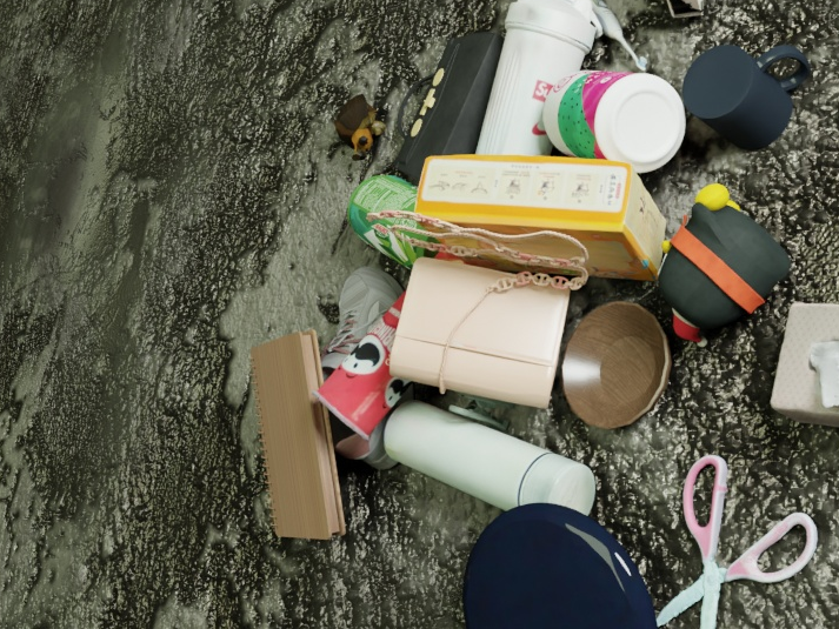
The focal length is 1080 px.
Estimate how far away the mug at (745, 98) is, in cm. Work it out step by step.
Edge pixels: (684, 78), (809, 78)
Real size across the view ≈ 11.2 cm
Size in the image = 809 − 684 = 125 px
Depth = focal length × real size ÷ size in the image = 1080 × 11.2 ÷ 125 = 96.8 cm
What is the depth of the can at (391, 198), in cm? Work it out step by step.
Edge pixels: (398, 176), (398, 263)
Real size across the view ≈ 9.5 cm
Size in the image = 263 − 176 = 87 px
Depth = focal length × real size ÷ size in the image = 1080 × 9.5 ÷ 87 = 117.9 cm
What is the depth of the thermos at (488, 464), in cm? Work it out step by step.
Edge pixels: (384, 425), (592, 506)
Real size across the view ≈ 21.2 cm
Size in the image = √((592 − 384)² + (506 − 425)²) = 223 px
Depth = focal length × real size ÷ size in the image = 1080 × 21.2 ÷ 223 = 102.7 cm
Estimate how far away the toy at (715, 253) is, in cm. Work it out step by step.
Edge pixels: (675, 334), (774, 239)
Real size across the view ≈ 11.7 cm
Size in the image = √((774 − 675)² + (334 − 239)²) = 137 px
Depth = focal length × real size ÷ size in the image = 1080 × 11.7 ÷ 137 = 92.2 cm
